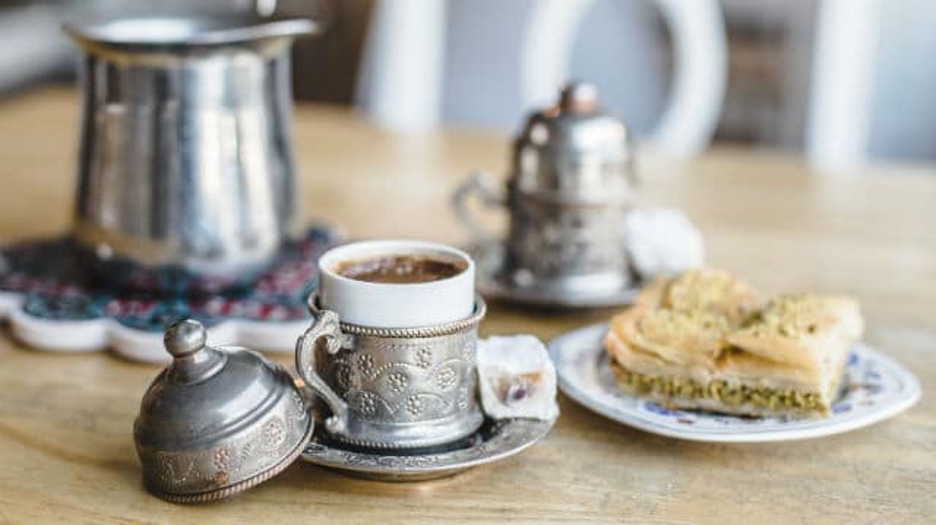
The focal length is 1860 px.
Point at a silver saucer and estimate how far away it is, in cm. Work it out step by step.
Position in the image: (430, 459)
Opposite edges: (304, 459), (550, 427)
Size in the image = sqrt((550 - 304)**2 + (459 - 427)**2) = 248 px
Physical size ~ 10.2 cm
Distance = focal length * physical size / size in the image = 1860 * 10.2 / 248 = 76.5 cm
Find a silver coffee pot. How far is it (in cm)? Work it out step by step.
Position in the image: (186, 149)
Opposite edges: (171, 290), (198, 18)
Size in the image = sqrt((198 - 171)**2 + (290 - 18)**2) = 273 px
Physical size ~ 13.7 cm
Distance = focal length * physical size / size in the image = 1860 * 13.7 / 273 = 93.3 cm
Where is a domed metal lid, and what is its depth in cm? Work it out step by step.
Position in the image: (217, 420)
Opposite edges: (141, 461), (291, 379)
Size in the image = sqrt((291 - 141)**2 + (461 - 379)**2) = 171 px
Physical size ~ 6.8 cm
Distance = focal length * physical size / size in the image = 1860 * 6.8 / 171 = 74.0 cm
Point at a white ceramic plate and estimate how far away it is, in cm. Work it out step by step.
Position in the image: (850, 411)
Opposite edges: (560, 388), (911, 405)
Size in the image = sqrt((911 - 560)**2 + (405 - 388)**2) = 351 px
Physical size ~ 15.9 cm
Distance = focal length * physical size / size in the image = 1860 * 15.9 / 351 = 84.3 cm
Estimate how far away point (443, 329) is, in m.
0.770
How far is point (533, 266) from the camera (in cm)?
99.2
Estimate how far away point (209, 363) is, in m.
0.742
